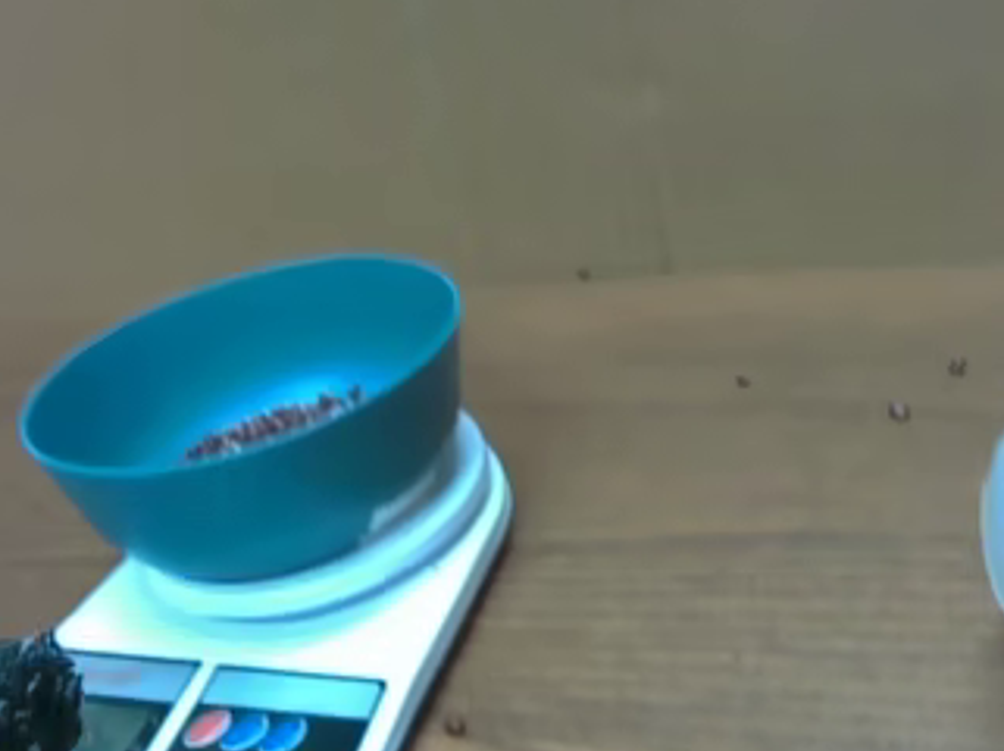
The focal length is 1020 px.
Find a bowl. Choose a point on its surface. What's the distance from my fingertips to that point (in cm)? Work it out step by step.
Where the fingertips would meet: at (574, 697), depth ≈ 9.5 cm
Bowl: at (304, 330), depth ≈ 46.8 cm
Forward = object depth - fingertip depth = 46.8 - 9.5 = 37.3 cm
Right of the fingertips ≈ -12.5 cm
Down from the fingertips ≈ -3.2 cm
Straight-line distance = √(forward² + right² + down²) = √(37.3² + (-12.5)² + (-3.2)²) = 39.5 cm
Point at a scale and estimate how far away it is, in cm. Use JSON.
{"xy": [254, 677], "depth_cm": 34.4}
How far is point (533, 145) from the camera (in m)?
0.639
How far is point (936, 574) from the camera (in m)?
0.366
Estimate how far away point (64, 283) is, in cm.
81.6
